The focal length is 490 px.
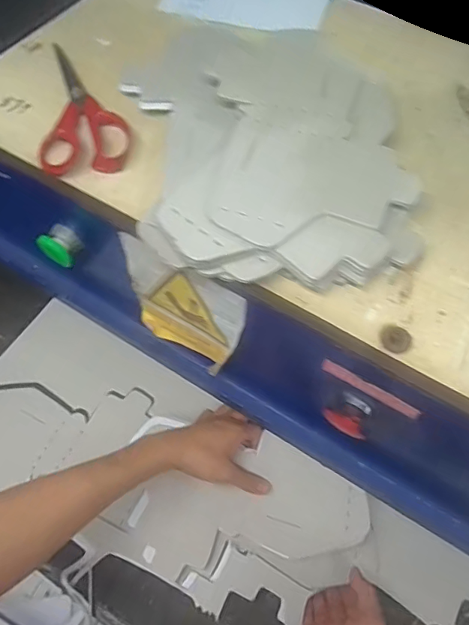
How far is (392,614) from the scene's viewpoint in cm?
54.6

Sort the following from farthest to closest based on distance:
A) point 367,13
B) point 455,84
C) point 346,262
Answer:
point 367,13 > point 455,84 > point 346,262

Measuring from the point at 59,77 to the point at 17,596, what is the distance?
584mm

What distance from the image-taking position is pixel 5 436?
0.640 metres

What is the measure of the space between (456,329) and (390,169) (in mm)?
146

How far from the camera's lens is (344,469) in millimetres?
513

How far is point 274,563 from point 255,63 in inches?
21.13

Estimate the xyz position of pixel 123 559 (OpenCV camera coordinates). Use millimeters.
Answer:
(-131, 290, 571)

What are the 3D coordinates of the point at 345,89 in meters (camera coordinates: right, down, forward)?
(0.107, -0.214, 0.471)

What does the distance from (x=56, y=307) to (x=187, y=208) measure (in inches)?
17.36

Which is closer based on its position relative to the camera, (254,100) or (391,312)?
(391,312)

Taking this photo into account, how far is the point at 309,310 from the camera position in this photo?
0.384 m

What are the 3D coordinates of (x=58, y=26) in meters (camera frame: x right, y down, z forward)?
(-0.201, -0.325, 0.558)

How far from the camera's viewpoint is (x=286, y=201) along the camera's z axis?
391 mm

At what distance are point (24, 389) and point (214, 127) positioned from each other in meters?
0.447

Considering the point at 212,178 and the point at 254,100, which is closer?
the point at 212,178

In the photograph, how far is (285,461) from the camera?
593 mm

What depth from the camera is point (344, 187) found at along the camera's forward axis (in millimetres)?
401

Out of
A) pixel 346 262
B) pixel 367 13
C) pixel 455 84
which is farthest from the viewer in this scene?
pixel 367 13

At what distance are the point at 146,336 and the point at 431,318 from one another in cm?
32.5

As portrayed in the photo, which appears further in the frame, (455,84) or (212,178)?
(455,84)

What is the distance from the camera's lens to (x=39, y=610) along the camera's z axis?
0.561 m

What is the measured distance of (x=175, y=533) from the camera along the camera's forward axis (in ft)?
1.881
